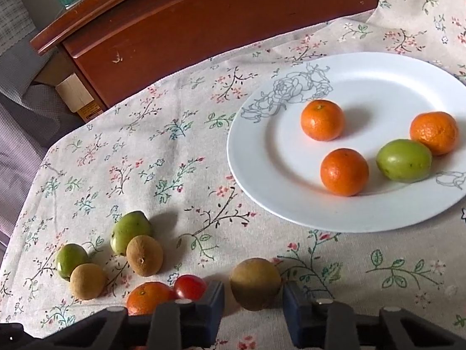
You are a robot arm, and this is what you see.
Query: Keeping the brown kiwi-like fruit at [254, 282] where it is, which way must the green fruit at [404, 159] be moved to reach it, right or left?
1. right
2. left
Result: 2
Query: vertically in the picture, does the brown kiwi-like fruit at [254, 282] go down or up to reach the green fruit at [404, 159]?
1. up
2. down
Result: 1
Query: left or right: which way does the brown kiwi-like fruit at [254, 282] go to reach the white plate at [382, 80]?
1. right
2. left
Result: 1
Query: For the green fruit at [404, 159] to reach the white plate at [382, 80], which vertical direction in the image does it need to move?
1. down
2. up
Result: 2
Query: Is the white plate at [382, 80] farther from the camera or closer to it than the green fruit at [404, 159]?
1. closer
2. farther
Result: 2
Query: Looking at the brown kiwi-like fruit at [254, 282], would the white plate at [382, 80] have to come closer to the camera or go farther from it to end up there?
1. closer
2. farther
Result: 1
